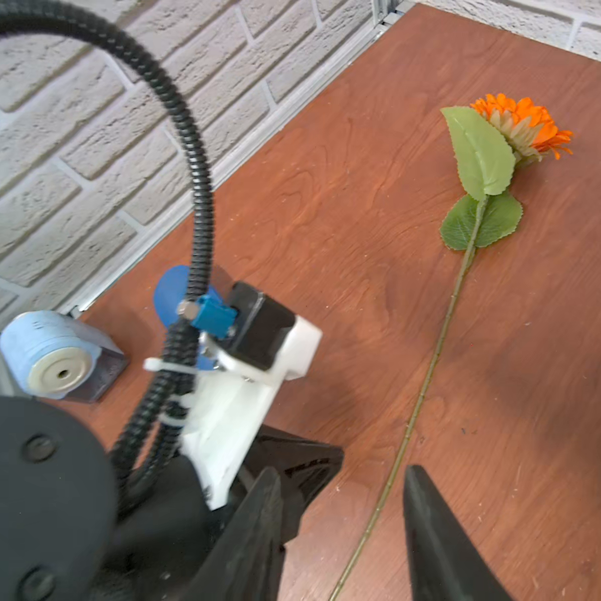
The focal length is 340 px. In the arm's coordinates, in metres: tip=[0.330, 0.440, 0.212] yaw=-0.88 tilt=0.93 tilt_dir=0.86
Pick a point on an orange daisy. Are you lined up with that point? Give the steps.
Orange daisy: pixel (525, 124)
Going straight down, the gripper lands at: (391, 471)
Error right in the picture ~ 0.147 m
Error up in the picture ~ 0.270 m
Picture right, in the arm's axes = (cos(yaw), sin(yaw)) = (cos(-0.88), sin(-0.88)) = (0.637, -0.771)
Picture up, in the arm's axes = (-sin(yaw), cos(yaw)) = (0.771, 0.637)
Move = error right * picture right + error up * picture up = 0.147 * (0.637, -0.771) + 0.270 * (0.771, 0.637) = (0.302, 0.059) m
Target = tip + move = (0.330, 0.440) + (0.302, 0.059) = (0.632, 0.499) m
Distance to move = sqrt(0.302**2 + 0.059**2) = 0.308 m
Lined up (within 0.02 m)? 0.308 >= 0.02, so no
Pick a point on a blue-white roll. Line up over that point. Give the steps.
Blue-white roll: pixel (52, 353)
Going straight down, the gripper lands at: (391, 471)
Error right in the picture ~ -0.285 m
Error up in the picture ~ 0.089 m
Picture right, in the arm's axes = (cos(yaw), sin(yaw)) = (cos(-0.88), sin(-0.88)) = (0.637, -0.771)
Picture up, in the arm's axes = (-sin(yaw), cos(yaw)) = (0.771, 0.637)
Move = error right * picture right + error up * picture up = -0.285 * (0.637, -0.771) + 0.089 * (0.771, 0.637) = (-0.113, 0.276) m
Target = tip + move = (0.330, 0.440) + (-0.113, 0.276) = (0.217, 0.716) m
Distance to move = sqrt((-0.113)**2 + 0.276**2) = 0.298 m
Lined up already (within 0.02 m)? 0.298 >= 0.02, so no
